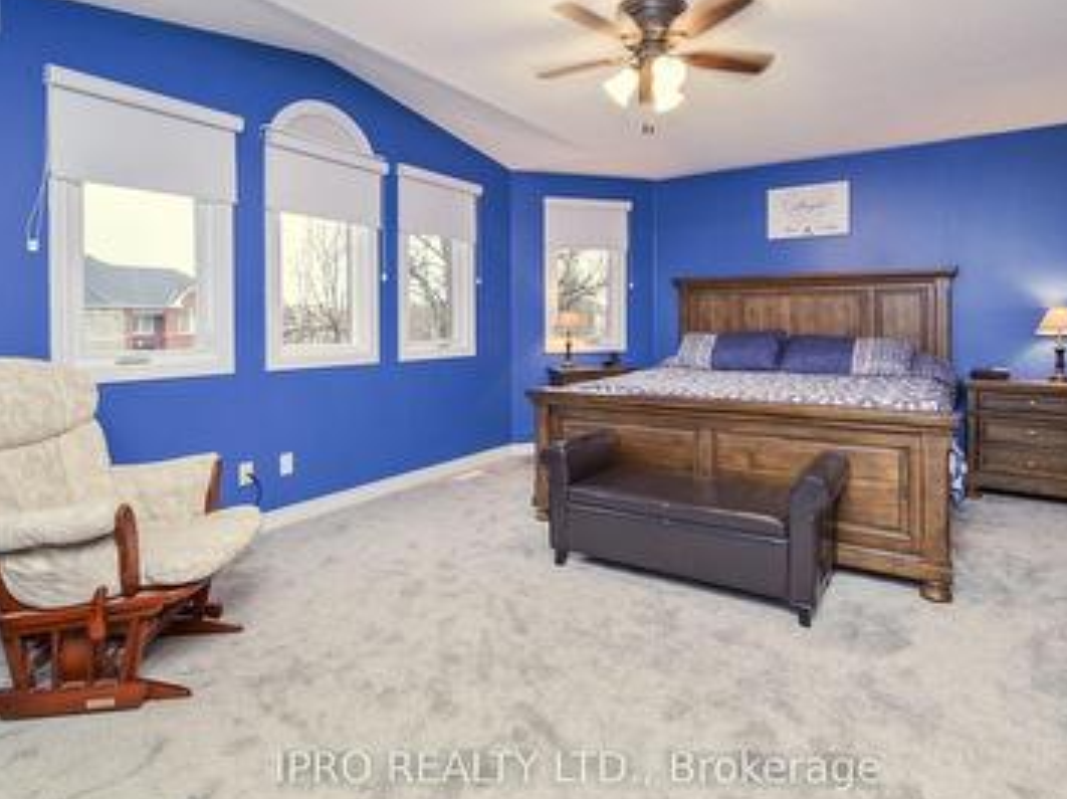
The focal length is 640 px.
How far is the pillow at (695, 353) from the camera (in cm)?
497.7
